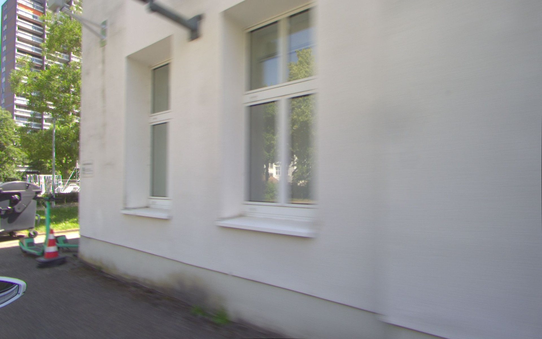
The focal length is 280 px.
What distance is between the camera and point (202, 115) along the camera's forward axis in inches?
129

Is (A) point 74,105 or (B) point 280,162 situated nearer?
(B) point 280,162

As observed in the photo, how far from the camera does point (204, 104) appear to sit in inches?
129

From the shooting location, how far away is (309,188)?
3.44 m

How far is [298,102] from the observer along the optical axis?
2994 millimetres

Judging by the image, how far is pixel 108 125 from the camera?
14.9ft

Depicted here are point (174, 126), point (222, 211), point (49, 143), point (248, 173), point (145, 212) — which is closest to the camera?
point (222, 211)

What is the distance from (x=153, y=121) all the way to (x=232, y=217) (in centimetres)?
240

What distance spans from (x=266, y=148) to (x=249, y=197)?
0.78 meters

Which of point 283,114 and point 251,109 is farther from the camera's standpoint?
point 251,109

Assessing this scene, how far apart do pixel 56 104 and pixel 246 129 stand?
17122 millimetres

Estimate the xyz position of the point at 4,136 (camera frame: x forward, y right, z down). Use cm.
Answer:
(4495, -4326, -592)

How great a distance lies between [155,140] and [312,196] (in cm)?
280

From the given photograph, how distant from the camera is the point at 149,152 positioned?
454 centimetres

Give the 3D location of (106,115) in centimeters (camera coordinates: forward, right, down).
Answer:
(459, -274, -94)

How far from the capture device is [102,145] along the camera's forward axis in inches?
184

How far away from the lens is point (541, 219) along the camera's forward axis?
1.53 m

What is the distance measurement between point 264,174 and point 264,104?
3.15 ft

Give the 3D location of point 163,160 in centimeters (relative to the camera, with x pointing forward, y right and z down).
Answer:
(480, -186, -23)

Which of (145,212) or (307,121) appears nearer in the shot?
(307,121)

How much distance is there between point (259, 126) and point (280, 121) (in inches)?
28.8

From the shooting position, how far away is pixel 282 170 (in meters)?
3.09

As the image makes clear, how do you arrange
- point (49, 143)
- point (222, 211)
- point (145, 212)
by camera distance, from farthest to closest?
point (49, 143), point (145, 212), point (222, 211)
